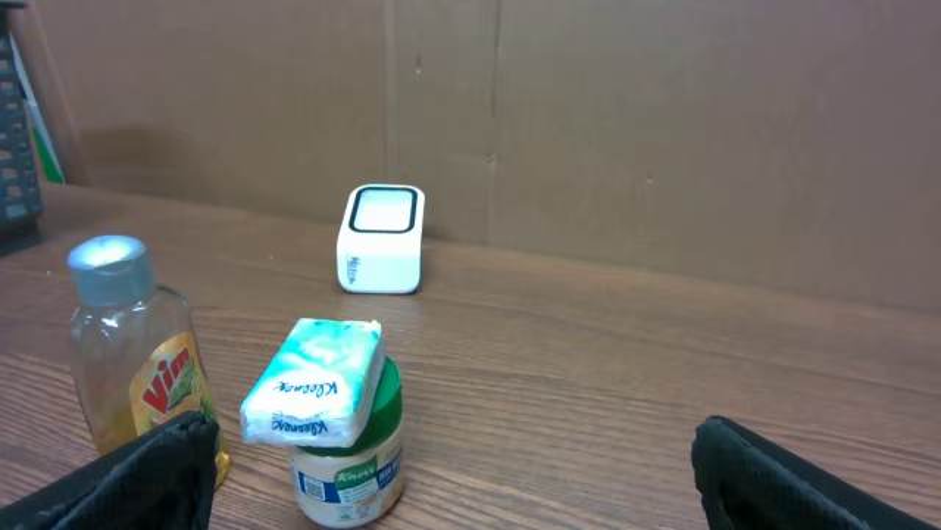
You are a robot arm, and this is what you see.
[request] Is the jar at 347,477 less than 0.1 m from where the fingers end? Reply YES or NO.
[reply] NO
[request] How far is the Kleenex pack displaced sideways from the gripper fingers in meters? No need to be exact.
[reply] 0.07 m left or so.
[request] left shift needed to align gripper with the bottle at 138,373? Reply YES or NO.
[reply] YES
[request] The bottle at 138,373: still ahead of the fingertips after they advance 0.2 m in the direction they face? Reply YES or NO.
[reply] NO
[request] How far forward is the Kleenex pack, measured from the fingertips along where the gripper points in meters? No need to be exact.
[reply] The Kleenex pack: 0.09 m.
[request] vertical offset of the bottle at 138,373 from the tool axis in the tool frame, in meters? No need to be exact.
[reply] It's 0.08 m down.
